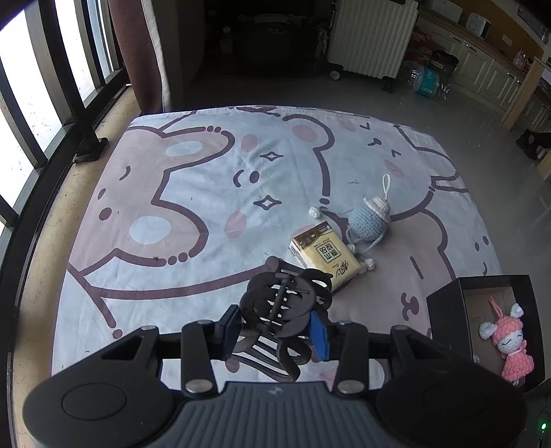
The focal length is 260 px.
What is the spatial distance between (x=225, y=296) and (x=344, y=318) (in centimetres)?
13.9

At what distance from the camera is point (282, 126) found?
442mm

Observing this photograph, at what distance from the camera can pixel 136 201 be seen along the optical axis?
13.60 inches

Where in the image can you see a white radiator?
(372, 34)

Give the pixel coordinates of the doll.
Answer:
(510, 345)

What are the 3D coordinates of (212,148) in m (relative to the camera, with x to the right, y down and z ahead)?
(-0.105, -0.177, 0.404)

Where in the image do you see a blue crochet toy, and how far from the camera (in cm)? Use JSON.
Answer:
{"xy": [370, 221], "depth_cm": 30.1}

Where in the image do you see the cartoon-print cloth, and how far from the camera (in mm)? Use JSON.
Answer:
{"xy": [193, 193], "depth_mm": 355}

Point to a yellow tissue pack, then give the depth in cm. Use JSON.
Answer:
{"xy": [325, 255], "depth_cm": 29.0}

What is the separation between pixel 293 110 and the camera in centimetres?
46.5

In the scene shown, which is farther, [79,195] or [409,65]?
[409,65]

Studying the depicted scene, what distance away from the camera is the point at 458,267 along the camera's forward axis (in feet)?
1.084

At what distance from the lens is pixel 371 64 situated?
2.885 feet

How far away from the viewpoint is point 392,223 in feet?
1.167

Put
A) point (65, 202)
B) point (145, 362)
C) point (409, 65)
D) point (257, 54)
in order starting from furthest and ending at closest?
point (409, 65), point (257, 54), point (65, 202), point (145, 362)

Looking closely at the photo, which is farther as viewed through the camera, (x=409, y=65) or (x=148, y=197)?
(x=409, y=65)

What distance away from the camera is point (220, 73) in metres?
0.889

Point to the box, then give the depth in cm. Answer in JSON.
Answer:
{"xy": [444, 310], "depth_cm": 26.0}

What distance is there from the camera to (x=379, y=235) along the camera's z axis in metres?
0.310

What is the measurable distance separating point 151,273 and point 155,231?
62 millimetres

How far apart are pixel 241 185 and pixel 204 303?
180 mm

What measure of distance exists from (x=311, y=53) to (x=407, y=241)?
943 mm

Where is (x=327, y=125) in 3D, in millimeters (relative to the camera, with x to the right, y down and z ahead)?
(104, -250, 456)
